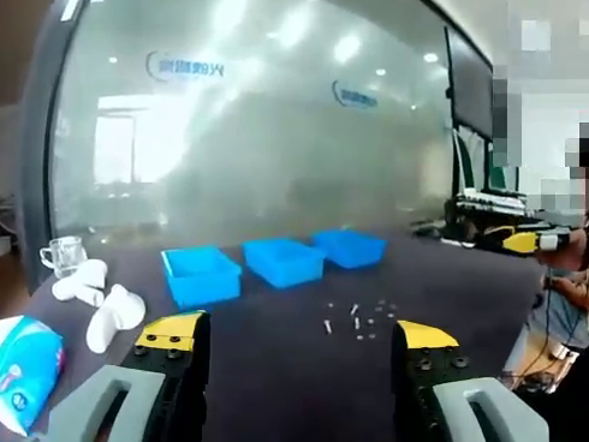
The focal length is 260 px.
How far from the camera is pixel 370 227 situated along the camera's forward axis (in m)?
1.017

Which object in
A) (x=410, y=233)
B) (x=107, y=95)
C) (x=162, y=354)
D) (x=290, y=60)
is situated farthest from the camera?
(x=410, y=233)

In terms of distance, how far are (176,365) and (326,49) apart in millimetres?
1007

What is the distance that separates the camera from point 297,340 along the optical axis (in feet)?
0.962

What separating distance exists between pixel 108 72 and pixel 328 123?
747 mm

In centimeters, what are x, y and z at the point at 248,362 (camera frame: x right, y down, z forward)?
(-5.2, 15.6, 24.8)

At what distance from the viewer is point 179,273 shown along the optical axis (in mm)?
476

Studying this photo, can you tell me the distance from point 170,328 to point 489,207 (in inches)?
36.15

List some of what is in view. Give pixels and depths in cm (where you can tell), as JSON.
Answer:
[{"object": "dark matte table", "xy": [310, 401], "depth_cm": 19.2}, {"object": "blue-white tissue pack", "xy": [12, 368]}, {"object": "clear glass mug", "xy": [63, 254]}]

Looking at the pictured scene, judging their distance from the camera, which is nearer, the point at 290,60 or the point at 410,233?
the point at 290,60

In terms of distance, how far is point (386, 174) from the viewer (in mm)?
1033

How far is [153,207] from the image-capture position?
2.037 feet

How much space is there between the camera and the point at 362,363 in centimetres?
24.5

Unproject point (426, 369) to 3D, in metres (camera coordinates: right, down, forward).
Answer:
(0.041, 0.048, 0.063)

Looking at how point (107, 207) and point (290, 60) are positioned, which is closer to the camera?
point (107, 207)

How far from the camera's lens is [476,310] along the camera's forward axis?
0.316 meters

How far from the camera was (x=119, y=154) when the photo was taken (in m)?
0.549

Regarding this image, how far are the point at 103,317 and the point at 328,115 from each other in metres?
0.862
